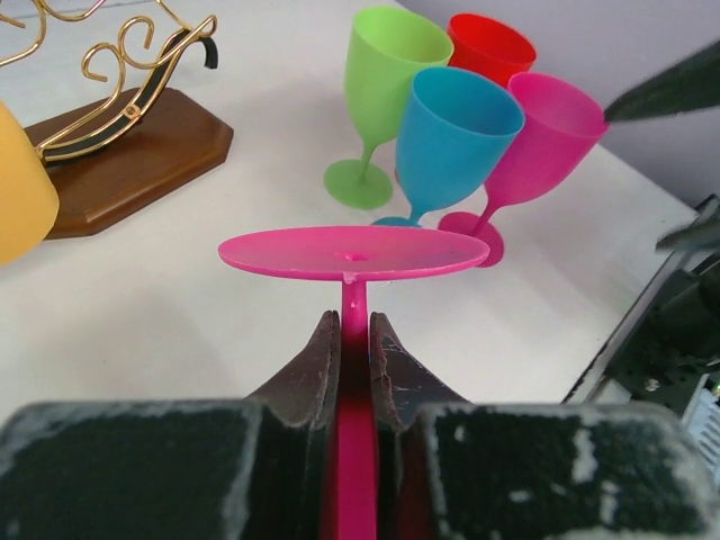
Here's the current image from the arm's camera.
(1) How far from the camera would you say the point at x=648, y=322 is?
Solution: 43.4 cm.
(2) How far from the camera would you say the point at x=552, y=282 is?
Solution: 45.5 cm.
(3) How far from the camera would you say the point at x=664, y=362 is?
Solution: 40.4 cm.
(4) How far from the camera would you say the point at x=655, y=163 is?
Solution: 65.5 cm.
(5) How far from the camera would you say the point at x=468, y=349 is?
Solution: 38.3 cm.
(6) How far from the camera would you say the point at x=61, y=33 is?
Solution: 51.3 cm.
